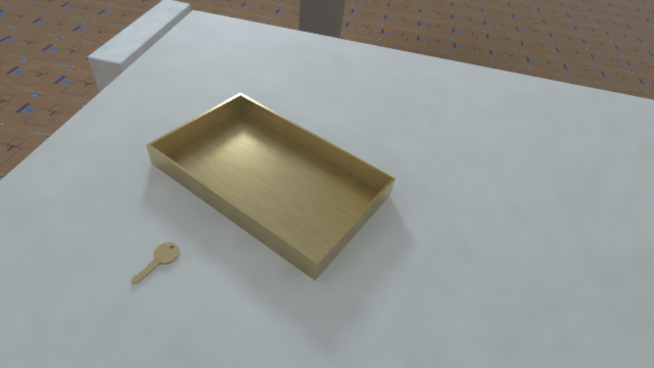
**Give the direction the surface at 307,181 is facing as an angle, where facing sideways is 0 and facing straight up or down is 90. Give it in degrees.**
90

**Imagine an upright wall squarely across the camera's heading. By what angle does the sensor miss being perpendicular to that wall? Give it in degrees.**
45

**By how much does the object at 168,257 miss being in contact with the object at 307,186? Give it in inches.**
1.9

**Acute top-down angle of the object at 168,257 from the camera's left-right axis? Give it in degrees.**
48

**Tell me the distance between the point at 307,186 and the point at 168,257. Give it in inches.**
5.6

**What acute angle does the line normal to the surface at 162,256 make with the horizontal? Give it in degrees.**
89

